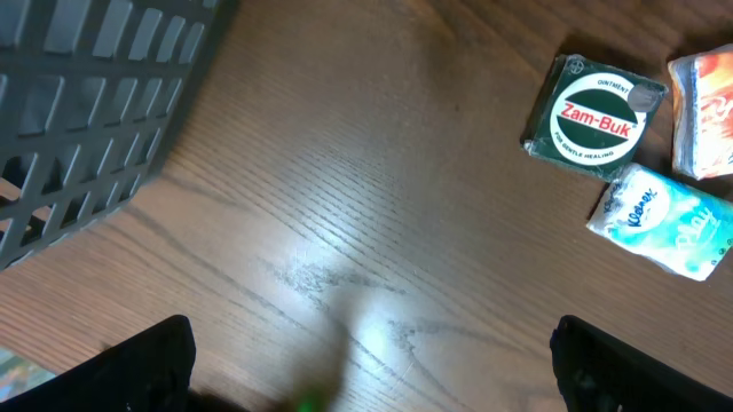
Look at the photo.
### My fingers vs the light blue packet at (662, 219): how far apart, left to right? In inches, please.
Looks like 7 in to the right.

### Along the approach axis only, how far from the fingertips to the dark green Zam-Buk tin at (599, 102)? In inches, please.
It's 6 in.

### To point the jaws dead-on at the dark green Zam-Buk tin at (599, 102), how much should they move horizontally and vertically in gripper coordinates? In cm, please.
It's 14 cm to the right and 3 cm up in the gripper's frame.

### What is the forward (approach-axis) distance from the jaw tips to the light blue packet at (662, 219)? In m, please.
The light blue packet at (662, 219): 0.14 m.

